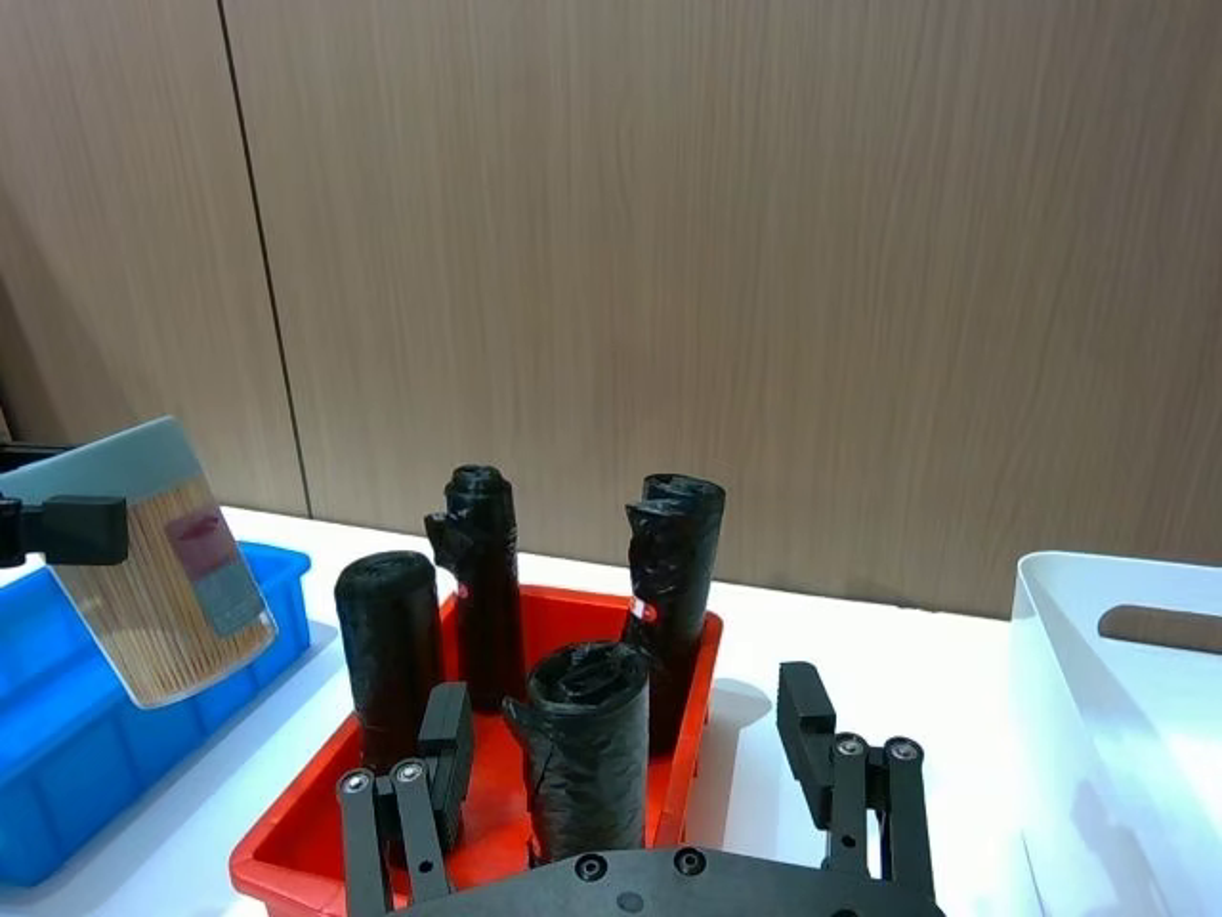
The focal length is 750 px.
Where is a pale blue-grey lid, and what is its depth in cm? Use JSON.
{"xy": [146, 459], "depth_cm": 22.1}
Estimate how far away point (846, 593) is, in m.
0.613
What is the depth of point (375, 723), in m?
0.344
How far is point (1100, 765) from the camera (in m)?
0.279
